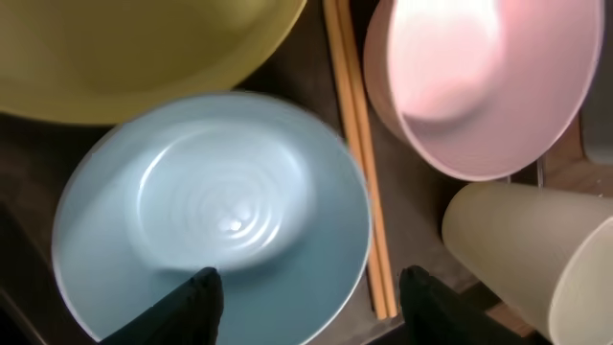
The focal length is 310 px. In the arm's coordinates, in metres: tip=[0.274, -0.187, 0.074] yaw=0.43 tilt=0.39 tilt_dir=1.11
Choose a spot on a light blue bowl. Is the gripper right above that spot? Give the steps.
Light blue bowl: pixel (212, 211)
Going straight down, the gripper lands at: (262, 204)
Offset right in the image ≈ -0.026 m
Offset up in the image ≈ -0.001 m
Image right, in the arm's axes = (cos(yaw), sin(yaw)) = (cos(0.43), sin(0.43)) = (0.909, 0.417)
Image up, in the arm's axes = (-sin(yaw), cos(yaw)) = (-0.417, 0.909)
Move = offset right · image right + offset up · image up = -0.026 · (0.909, 0.417) + (-0.001) · (-0.417, 0.909) = (-0.023, -0.012) m
New position = tip + move = (0.274, -0.187) + (-0.023, -0.012) = (0.251, -0.199) m
Length of the move = √((-0.023)² + (-0.012)²) = 0.026 m
Lined up (within 0.02 m)? 0.026 ≥ 0.02, so no
